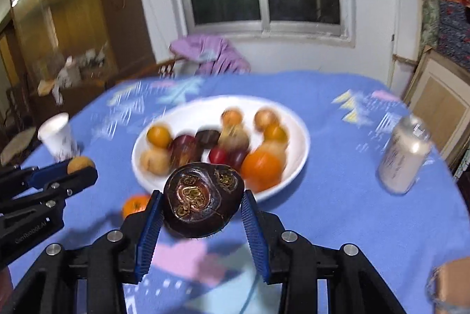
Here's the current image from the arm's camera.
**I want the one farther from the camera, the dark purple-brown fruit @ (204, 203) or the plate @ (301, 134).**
the plate

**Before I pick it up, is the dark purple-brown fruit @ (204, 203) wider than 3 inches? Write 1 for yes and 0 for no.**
0

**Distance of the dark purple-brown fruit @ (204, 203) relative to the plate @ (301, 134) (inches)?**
about 8.9 inches

